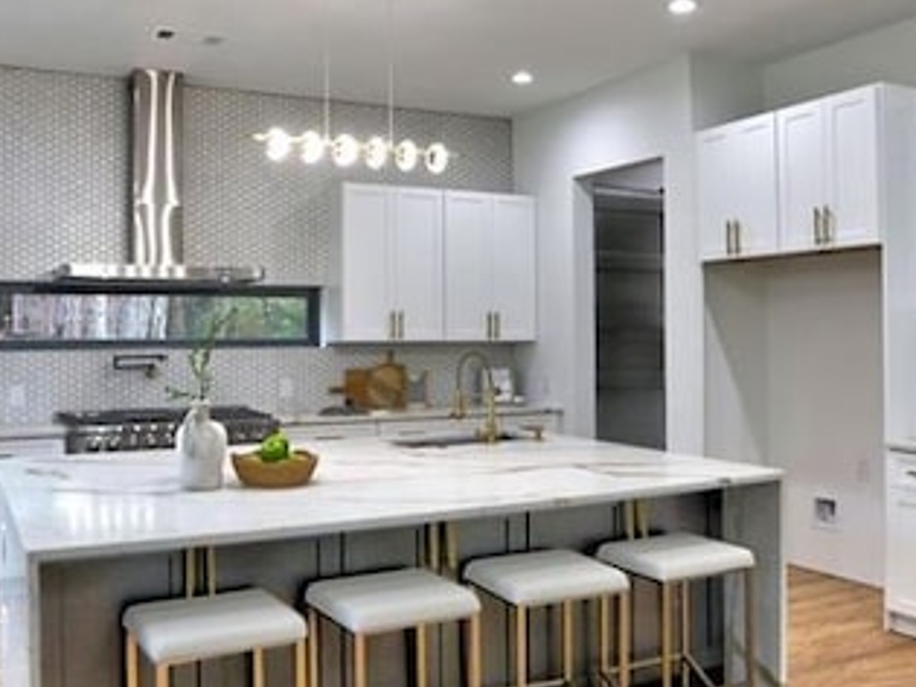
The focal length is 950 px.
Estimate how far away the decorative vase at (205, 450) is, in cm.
300.6
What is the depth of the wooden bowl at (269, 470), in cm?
300.2
